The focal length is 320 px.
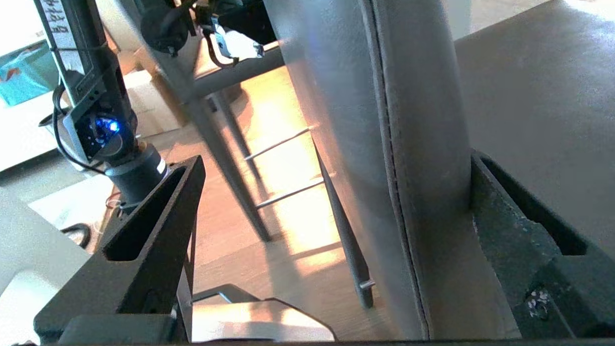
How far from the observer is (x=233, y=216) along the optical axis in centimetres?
119.6

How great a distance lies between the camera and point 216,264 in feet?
3.459

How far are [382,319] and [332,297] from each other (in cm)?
13.8

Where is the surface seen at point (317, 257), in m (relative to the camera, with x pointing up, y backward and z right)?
(-0.245, -0.931, 0.031)

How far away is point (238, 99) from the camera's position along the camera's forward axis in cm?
195.3

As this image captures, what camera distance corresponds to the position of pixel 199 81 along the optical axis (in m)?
0.666

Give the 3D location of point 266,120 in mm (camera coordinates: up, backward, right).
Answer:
(265, -1644, -209)

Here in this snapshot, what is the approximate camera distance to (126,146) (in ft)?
1.590

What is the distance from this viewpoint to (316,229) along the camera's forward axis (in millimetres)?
1009

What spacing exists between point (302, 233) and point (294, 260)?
3.77 inches

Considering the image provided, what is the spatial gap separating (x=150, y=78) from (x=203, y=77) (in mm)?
1269

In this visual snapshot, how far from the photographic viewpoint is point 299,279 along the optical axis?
35.23 inches

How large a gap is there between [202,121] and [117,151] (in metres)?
0.244

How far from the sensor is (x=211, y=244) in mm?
1132

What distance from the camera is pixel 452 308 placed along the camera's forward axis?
0.367 ft

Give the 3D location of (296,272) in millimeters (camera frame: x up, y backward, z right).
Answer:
(-285, -917, -31)
